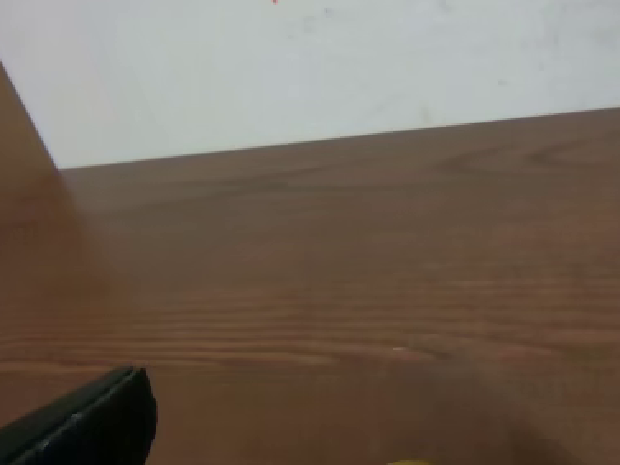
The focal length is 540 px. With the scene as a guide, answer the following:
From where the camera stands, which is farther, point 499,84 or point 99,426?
point 499,84

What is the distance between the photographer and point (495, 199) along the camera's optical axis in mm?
445

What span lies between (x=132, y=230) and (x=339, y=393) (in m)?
0.326

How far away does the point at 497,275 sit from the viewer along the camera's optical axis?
0.365m

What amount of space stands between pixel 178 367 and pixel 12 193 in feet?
1.484

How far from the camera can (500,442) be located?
0.261m

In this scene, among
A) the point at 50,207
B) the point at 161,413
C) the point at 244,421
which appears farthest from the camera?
the point at 50,207

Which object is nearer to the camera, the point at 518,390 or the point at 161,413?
the point at 518,390

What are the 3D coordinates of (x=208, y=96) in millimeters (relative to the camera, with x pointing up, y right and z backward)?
(163, -118, -658)

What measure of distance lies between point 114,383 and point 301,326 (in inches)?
11.35

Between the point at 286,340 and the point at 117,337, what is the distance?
13.5cm

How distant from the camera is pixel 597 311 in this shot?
12.26 inches

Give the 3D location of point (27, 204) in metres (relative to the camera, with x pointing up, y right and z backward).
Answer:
(0.035, -0.330, -0.692)

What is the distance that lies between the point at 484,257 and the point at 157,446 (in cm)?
24.6

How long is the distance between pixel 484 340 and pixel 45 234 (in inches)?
19.06

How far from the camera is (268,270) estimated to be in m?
0.446

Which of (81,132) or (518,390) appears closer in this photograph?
(518,390)

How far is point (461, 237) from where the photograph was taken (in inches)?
16.26

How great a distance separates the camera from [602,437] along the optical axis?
0.246 metres

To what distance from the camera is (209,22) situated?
605 mm

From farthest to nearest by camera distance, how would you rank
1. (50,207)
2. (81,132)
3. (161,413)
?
(81,132), (50,207), (161,413)

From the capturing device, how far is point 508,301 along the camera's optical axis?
1.116ft

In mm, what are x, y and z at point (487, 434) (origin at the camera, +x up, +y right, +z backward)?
(-104, 91, -267)
